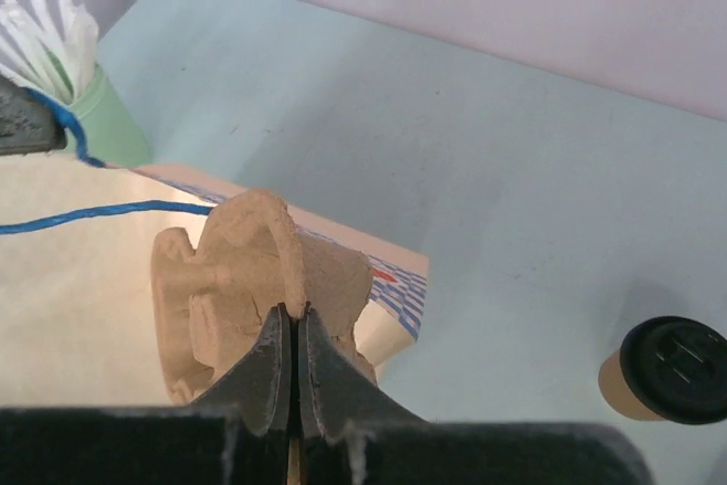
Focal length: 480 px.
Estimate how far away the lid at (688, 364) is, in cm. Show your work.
Physical span ≈ 8.3 cm
Endpoints: (654, 410), (714, 330)
Span in pixels = √((714 - 654)² + (410 - 330)²) = 100 px
Distance = focal length × physical span / span in pixels = 480 × 8.3 / 100 = 39.8 cm
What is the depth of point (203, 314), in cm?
19.3
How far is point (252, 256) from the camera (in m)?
0.175
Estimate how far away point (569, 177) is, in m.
0.574
